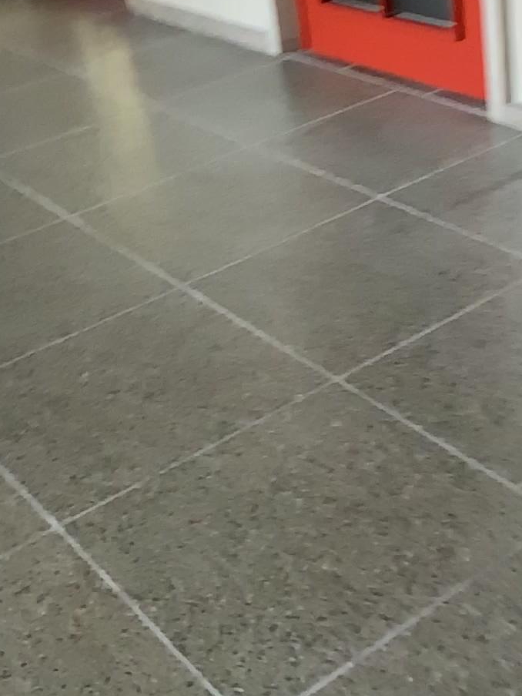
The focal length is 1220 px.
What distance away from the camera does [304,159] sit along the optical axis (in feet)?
12.6

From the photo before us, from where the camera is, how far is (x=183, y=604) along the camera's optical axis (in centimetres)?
219

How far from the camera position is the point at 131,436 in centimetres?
265

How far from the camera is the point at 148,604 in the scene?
2206mm

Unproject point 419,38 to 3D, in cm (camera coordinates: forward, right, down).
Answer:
(416, 55, -108)

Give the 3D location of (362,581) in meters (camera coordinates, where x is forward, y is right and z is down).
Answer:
(2.17, 0.18, 0.40)

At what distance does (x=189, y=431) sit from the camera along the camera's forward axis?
264 centimetres

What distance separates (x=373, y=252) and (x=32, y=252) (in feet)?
3.28

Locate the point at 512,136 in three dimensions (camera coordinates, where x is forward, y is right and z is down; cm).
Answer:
(374, 79, -66)

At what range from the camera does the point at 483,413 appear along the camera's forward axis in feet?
8.27

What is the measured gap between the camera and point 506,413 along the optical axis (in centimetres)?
251

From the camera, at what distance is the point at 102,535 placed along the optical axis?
2385 millimetres

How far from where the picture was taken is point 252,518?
93.0 inches
